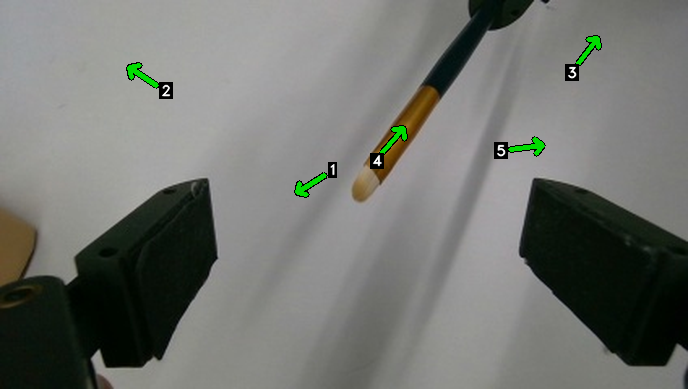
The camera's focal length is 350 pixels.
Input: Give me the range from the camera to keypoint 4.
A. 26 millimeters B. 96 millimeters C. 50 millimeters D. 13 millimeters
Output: B.
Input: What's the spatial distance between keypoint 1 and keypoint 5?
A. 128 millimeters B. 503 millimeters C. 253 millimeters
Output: A.
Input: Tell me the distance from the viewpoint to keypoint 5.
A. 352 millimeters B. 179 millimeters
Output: B.
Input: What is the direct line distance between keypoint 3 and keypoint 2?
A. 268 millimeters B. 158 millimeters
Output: A.
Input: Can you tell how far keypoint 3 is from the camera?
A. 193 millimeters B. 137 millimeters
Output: A.
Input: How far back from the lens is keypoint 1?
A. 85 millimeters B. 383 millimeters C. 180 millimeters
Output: C.
